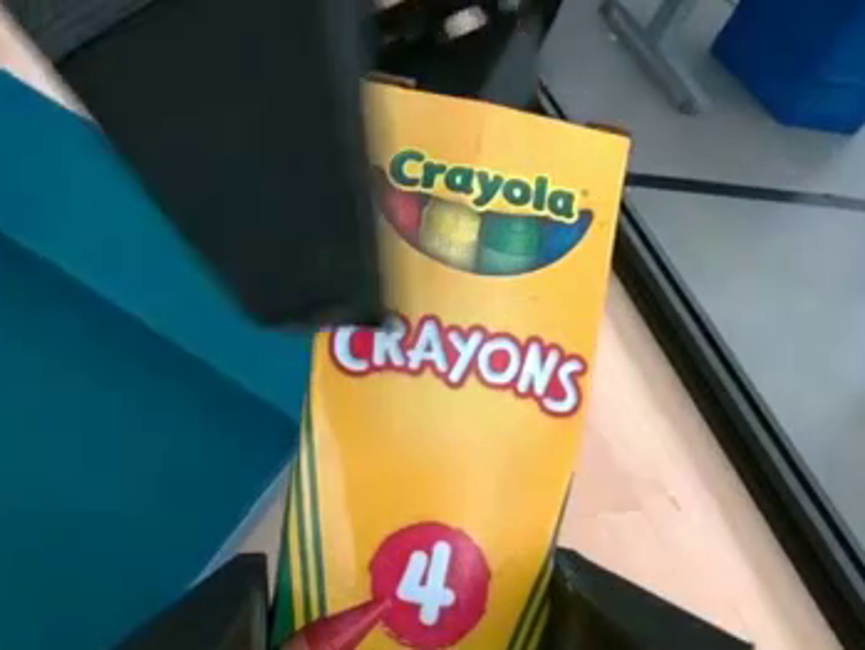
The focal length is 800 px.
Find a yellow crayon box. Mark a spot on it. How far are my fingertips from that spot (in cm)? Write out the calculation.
Where the fingertips would meet: pixel (403, 582), depth ≈ 10.9 cm
Yellow crayon box: pixel (449, 390), depth ≈ 9.6 cm
Forward = object depth - fingertip depth = 9.6 - 10.9 = -1.3 cm
Right of the fingertips ≈ 0.4 cm
Down from the fingertips ≈ -2.5 cm
Straight-line distance = sqrt(forward^2 + right^2 + down^2) = sqrt((-1.3)^2 + 0.4^2 + (-2.5)^2) = 2.8 cm
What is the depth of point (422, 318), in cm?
9.6
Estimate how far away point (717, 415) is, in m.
0.380
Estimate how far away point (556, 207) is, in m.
0.097
